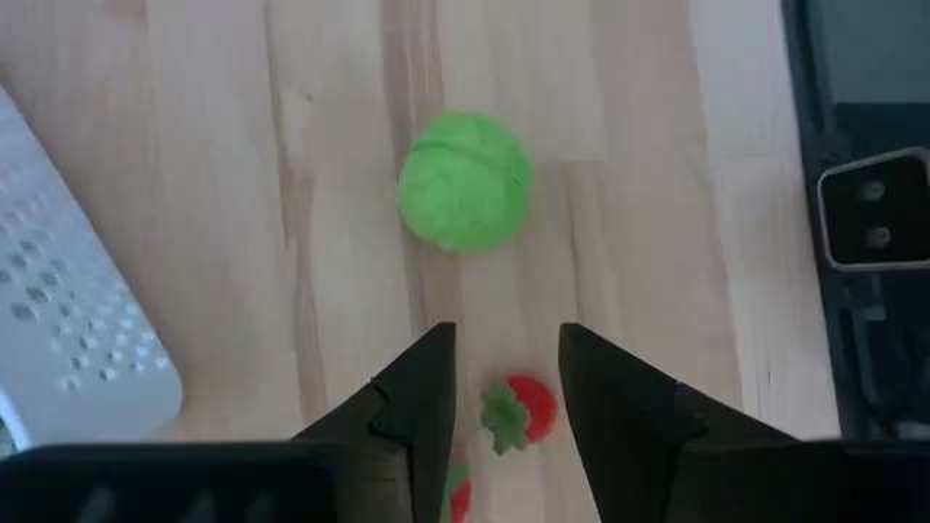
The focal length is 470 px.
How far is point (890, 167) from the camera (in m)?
0.174
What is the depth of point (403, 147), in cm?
19.7
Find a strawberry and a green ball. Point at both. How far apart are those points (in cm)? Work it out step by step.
Strawberry: at (518, 413), depth ≈ 17.8 cm
Green ball: at (467, 176), depth ≈ 16.0 cm
Offset in the image plane ≈ 8.8 cm
Depth offset = 17.8 - 16.0 = 1.8 cm
Distance = sqrt(offset in the image plane^2 + depth offset^2) = sqrt(8.8^2 + 1.8^2) = 9.0 cm
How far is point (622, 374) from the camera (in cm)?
7.7
